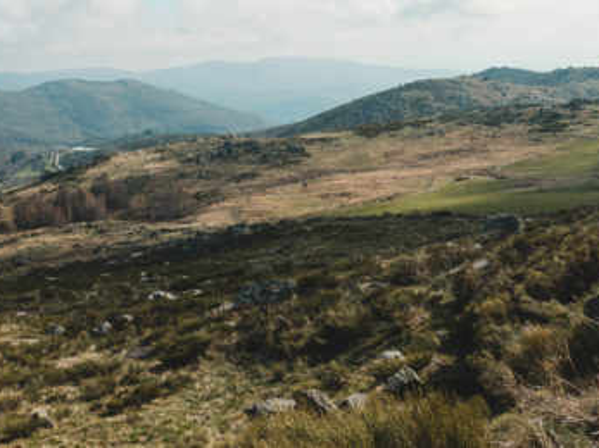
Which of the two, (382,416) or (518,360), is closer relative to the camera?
(382,416)

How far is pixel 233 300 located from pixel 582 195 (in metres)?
47.0

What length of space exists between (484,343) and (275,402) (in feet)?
13.9

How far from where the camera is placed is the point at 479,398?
733cm

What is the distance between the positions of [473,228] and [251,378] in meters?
30.6

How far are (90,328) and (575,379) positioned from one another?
18171mm

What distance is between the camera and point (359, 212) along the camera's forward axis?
67.4m

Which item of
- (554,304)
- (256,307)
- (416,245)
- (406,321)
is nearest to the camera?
(554,304)

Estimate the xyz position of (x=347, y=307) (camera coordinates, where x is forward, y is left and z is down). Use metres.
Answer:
(15.59, -1.35, 2.61)

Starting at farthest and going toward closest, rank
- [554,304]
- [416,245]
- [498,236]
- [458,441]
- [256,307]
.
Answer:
[416,245], [498,236], [256,307], [554,304], [458,441]

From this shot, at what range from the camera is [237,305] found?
64.0 ft

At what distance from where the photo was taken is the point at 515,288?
13.5 meters

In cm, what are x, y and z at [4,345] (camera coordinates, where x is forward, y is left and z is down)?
(1744, 1179, 490)

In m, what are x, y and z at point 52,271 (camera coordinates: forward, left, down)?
(50.01, 27.74, 5.37)

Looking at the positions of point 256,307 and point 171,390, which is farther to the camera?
point 256,307

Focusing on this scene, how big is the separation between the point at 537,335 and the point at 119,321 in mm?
15955

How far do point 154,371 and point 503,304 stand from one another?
30.4 feet

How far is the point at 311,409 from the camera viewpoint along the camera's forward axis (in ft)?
28.2

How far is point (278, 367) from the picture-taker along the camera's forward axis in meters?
12.6

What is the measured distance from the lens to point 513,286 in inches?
542

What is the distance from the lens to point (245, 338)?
14813mm

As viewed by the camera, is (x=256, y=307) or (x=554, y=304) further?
(x=256, y=307)

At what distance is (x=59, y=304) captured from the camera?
95.8 feet
